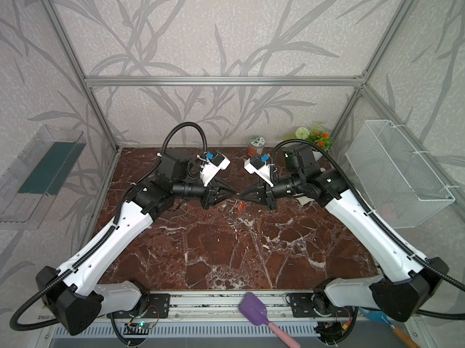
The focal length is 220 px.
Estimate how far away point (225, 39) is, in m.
0.866
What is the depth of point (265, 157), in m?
0.574
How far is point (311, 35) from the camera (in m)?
0.859
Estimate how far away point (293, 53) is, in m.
0.907
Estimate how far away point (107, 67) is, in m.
0.938
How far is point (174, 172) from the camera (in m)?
0.514
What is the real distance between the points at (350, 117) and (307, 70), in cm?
34.9
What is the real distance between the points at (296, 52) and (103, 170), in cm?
106.6
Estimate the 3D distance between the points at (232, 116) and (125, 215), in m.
0.826
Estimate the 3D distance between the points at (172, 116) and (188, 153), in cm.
64.8
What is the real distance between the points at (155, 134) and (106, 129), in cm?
24.5
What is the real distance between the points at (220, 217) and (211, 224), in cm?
4.7
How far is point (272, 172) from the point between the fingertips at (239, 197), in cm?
13.0
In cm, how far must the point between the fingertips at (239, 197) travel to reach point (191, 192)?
15.7
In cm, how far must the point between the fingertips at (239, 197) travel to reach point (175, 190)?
19.6
